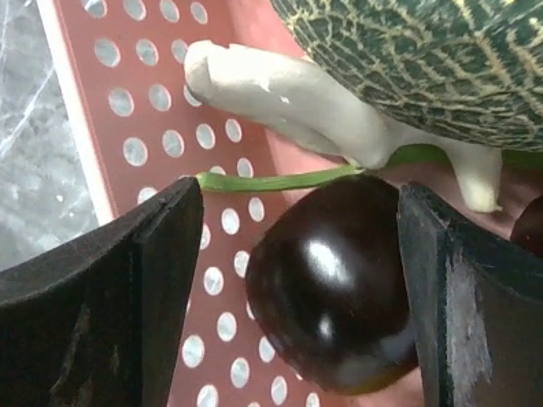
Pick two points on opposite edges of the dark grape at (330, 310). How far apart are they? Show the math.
Real span ~ 6.1 cm
Endpoints: (316, 189), (340, 393)
Apparent span = sqrt((340 - 316)**2 + (393 - 189)**2) = 205 px
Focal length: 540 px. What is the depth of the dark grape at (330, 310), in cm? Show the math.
Distance = focal length * real span / apparent span = 540 * 6.1 / 205 = 16.1 cm
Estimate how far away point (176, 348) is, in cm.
12.1
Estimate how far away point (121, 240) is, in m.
0.097
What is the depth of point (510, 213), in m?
0.178
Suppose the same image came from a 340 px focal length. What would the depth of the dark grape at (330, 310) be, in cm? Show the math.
Distance = focal length * real span / apparent span = 340 * 6.1 / 205 = 10.1 cm
